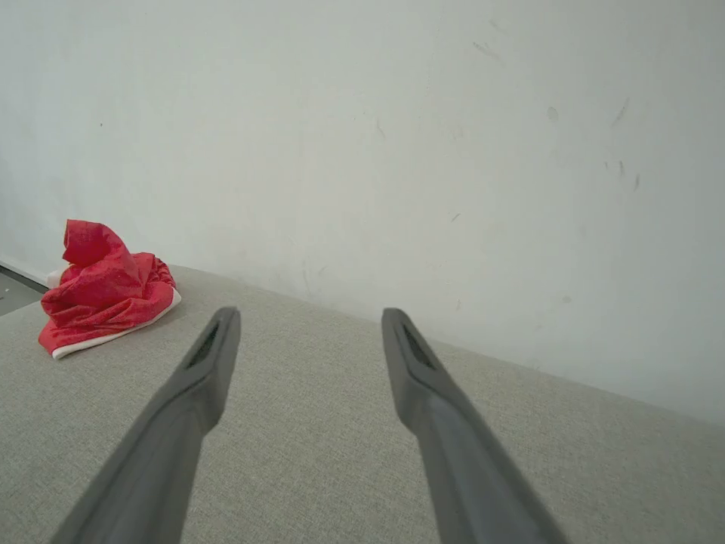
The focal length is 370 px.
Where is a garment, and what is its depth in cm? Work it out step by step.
Location: (106, 291)
Endpoints: (48, 281), (160, 318)
Apparent size = sqrt((160 - 48)^2 + (318 - 281)^2) = 118 px
Actual size ≈ 12.5 cm
Distance from the camera = focal length * actual size / apparent size = 370 * 12.5 / 118 = 39.2 cm
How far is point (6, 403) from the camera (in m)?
0.322
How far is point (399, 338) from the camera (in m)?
0.095
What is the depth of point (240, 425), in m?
0.294
